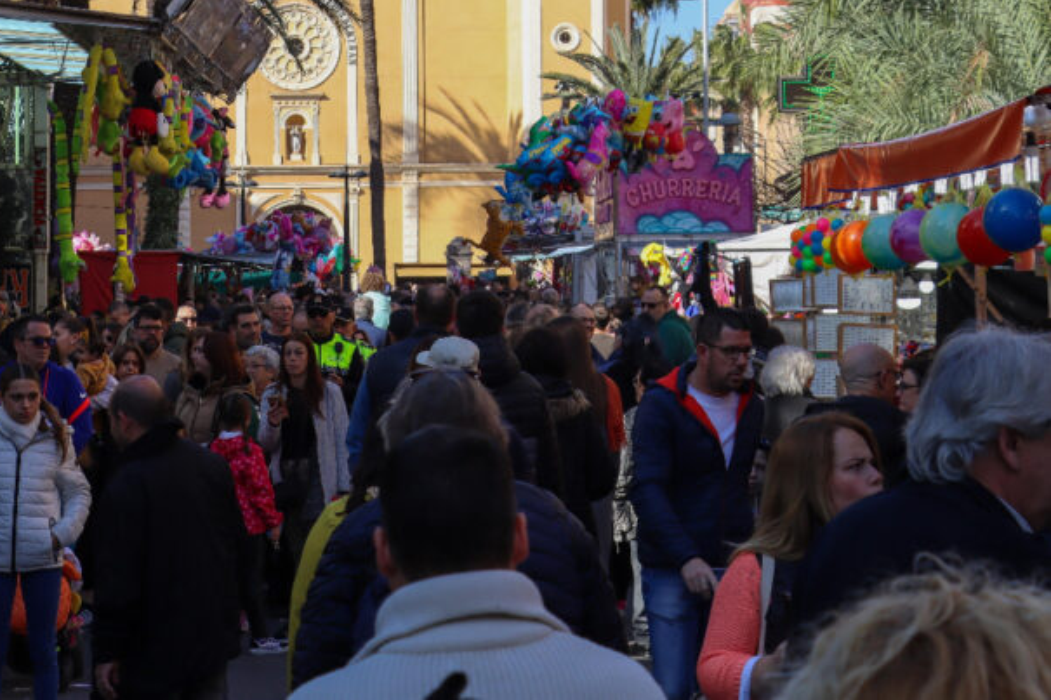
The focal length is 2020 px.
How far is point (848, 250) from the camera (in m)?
13.66
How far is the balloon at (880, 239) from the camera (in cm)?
1266.4
